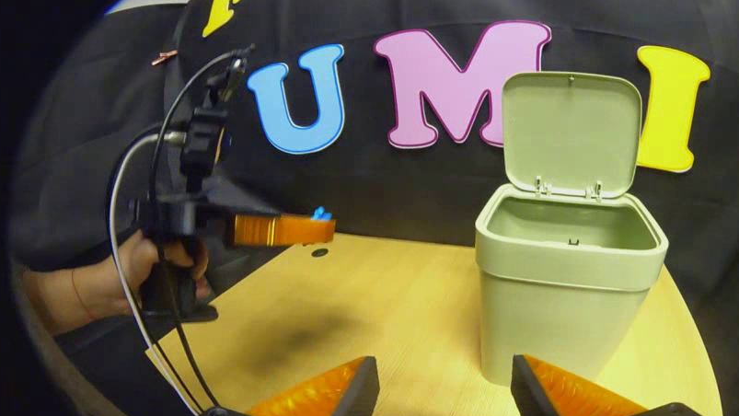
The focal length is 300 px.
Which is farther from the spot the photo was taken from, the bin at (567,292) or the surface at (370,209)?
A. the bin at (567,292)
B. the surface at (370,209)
B

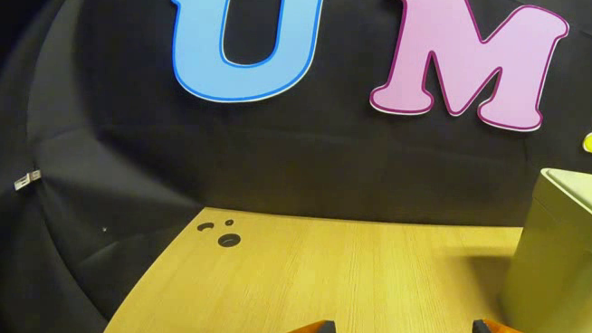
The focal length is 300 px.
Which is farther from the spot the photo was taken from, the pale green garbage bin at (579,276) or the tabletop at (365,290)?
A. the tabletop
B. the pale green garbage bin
A

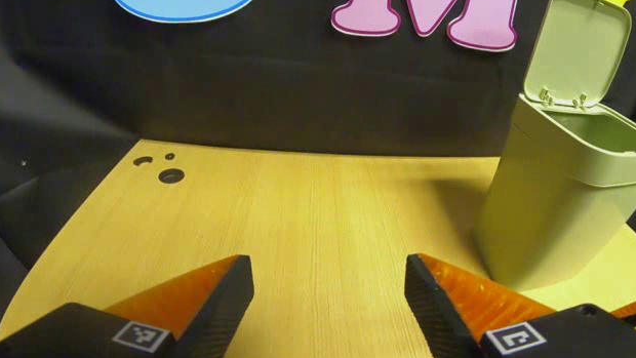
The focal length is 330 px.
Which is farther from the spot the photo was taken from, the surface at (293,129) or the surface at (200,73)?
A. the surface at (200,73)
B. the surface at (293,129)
B

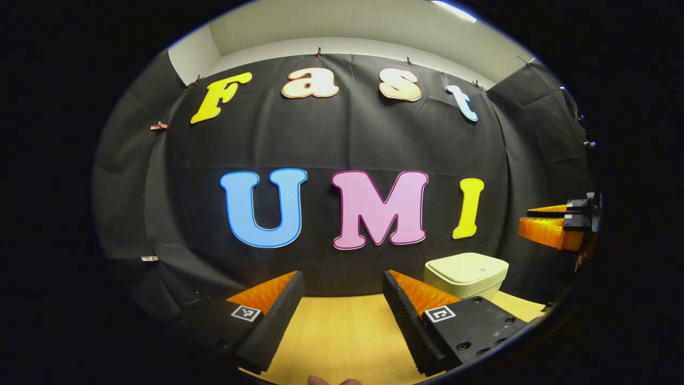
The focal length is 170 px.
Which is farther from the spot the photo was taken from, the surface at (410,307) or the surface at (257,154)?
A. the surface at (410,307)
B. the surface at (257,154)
B

